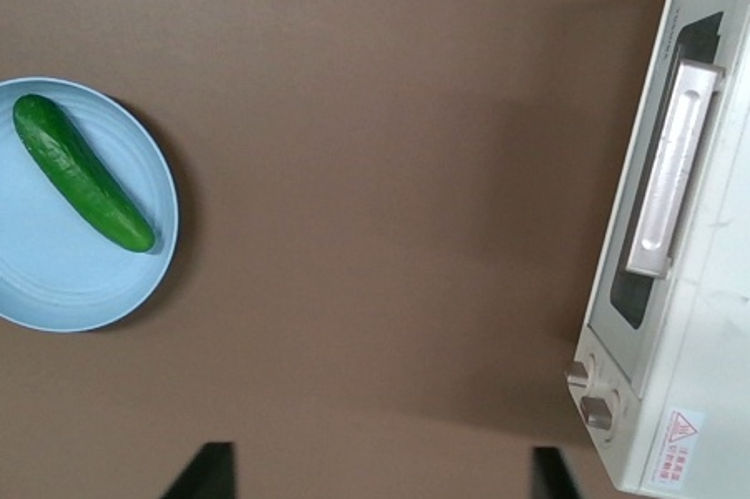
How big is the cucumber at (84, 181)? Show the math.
True span ≈ 16.2 cm
Edges: (20, 97), (138, 252)
Span in pixels = √((138 - 20)² + (252 - 97)²) = 195 px
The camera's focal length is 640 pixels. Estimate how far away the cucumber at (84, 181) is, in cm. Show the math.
Depth = focal length × true span / span in pixels = 640 × 16.2 / 195 = 53.2 cm
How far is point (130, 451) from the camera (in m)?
0.63
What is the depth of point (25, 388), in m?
0.62
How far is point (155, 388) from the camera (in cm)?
61.9
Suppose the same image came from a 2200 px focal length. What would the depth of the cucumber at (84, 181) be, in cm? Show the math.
Depth = focal length × true span / span in pixels = 2200 × 16.2 / 195 = 182.8 cm
